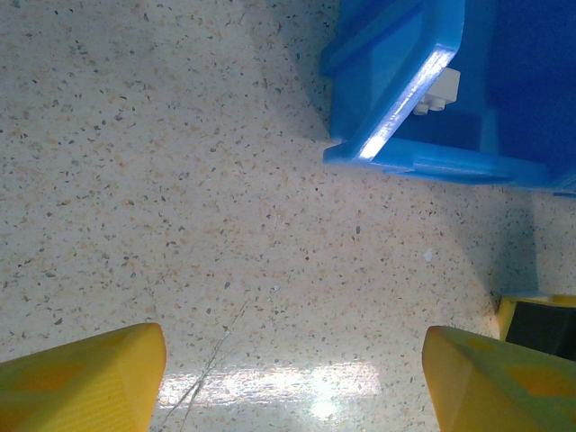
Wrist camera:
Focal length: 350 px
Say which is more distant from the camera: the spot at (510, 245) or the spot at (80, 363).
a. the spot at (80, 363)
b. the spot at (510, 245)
b
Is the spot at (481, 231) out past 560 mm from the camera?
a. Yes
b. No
b
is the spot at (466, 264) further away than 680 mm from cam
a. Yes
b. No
b
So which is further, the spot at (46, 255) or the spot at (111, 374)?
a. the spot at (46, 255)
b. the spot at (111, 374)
a
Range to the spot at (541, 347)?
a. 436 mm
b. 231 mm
b
